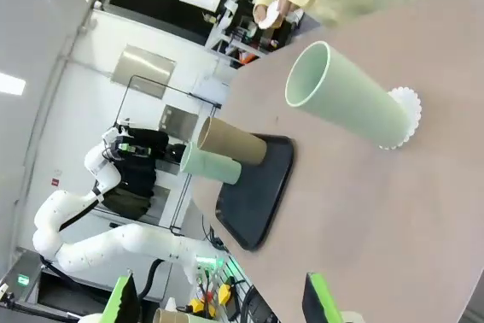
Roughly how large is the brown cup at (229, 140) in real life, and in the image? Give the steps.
Real span: about 16.6 cm
Opposite edges: (200, 131), (265, 151)
Span in the image = sqrt((265 - 200)^2 + (151 - 131)^2) = 68 px
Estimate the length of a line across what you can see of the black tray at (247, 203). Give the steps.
Real span: about 26.5 cm
Opposite edges: (234, 236), (274, 136)
Span in the image = sqrt((274 - 234)^2 + (236 - 136)^2) = 108 px
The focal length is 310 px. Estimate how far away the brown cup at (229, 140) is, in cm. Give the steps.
Depth = focal length * real span / span in the image = 310 * 16.6 / 68 = 75.7 cm
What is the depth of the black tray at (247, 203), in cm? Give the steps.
Depth = focal length * real span / span in the image = 310 * 26.5 / 108 = 76.1 cm
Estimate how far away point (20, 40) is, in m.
2.435
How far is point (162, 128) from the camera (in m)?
4.415
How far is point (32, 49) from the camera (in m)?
2.775
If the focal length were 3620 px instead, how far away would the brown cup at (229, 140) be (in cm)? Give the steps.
Depth = focal length * real span / span in the image = 3620 * 16.6 / 68 = 883.7 cm
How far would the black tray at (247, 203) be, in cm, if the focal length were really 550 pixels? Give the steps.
Depth = focal length * real span / span in the image = 550 * 26.5 / 108 = 135.0 cm
